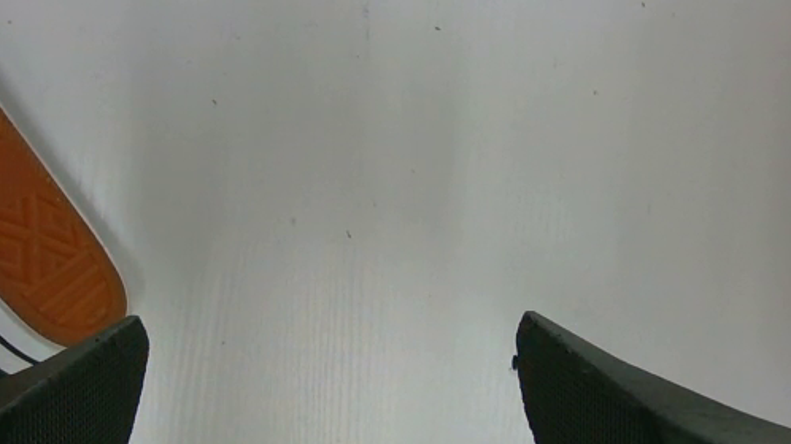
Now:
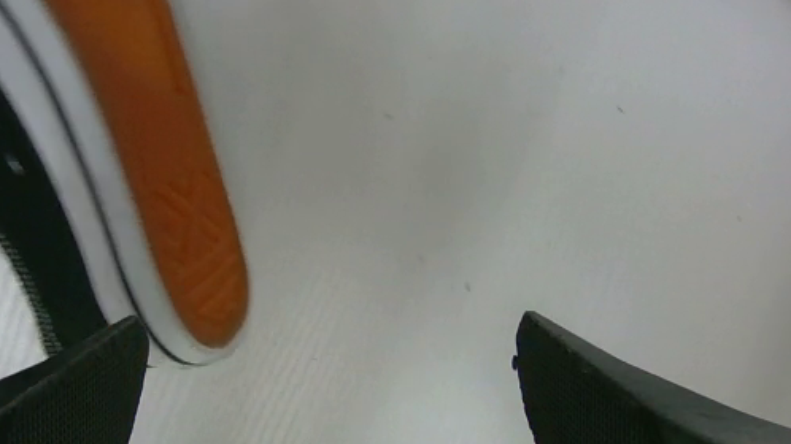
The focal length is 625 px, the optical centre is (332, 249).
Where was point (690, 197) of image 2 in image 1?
[539, 87]
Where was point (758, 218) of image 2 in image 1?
[617, 86]
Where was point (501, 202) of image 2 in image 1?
[350, 146]
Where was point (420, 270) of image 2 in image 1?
[294, 231]
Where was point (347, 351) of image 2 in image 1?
[250, 325]
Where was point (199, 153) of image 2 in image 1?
[29, 183]
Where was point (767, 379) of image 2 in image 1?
[687, 236]
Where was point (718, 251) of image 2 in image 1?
[588, 128]
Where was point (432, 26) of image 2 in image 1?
[226, 7]
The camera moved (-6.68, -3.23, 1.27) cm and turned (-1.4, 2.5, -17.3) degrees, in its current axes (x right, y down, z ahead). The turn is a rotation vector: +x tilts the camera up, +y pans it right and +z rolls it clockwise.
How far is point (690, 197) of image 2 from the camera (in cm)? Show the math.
Same point in image 1: (539, 87)
Lens distortion: small
Corrected for the turn = (539, 87) rotated by (1.4, -2.5, 17.3) degrees = (551, 138)
Disparity in x = 551 - 690 = -139 px
Pixels from centre = 551 - 332 = 219 px
Depth = (focal length × move right - pixels from centre × move ahead) / disparity = (625 × (-6.68) - 219 × 1.27) / (-139) = (-4175 - 278.13) / (-139) = -4453.13 / (-139) = 32.0 cm
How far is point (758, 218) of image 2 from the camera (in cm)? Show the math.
Same point in image 1: (617, 86)
Lens distortion: small
Corrected for the turn = (617, 86) rotated by (1.4, -2.5, 17.3) degrees = (623, 160)
Disparity in x = 623 - 758 = -135 px
Pixels from centre = 623 - 332 = 291 px
Depth = (focal length × move right - pixels from centre × move ahead) / disparity = (625 × (-6.68) - 291 × 1.27) / (-135) = (-4175 - 369.57) / (-135) = -4544.57 / (-135) = 33.7 cm
